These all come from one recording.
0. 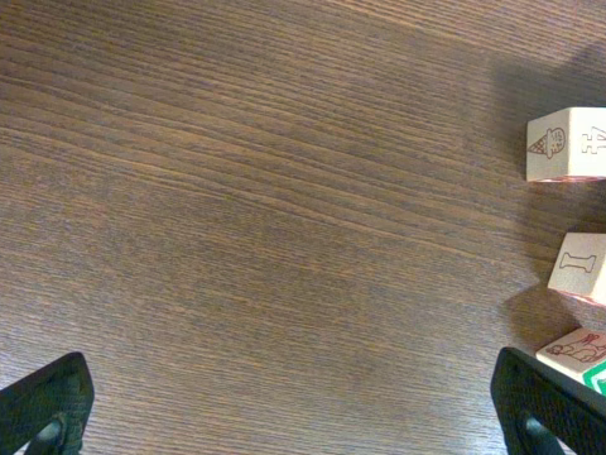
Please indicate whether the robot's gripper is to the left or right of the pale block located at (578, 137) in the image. Left
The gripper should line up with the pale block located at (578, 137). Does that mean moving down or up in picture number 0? Up
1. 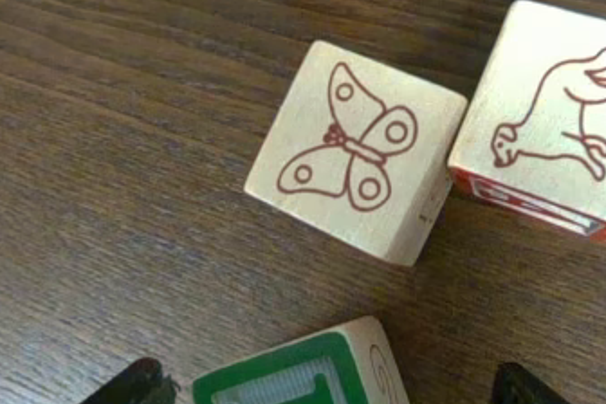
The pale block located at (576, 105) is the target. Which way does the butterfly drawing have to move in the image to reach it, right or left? Right
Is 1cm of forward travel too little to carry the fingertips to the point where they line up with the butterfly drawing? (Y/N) Y
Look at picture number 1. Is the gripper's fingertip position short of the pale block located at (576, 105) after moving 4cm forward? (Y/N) N
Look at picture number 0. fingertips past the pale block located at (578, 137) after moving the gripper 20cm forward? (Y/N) Y
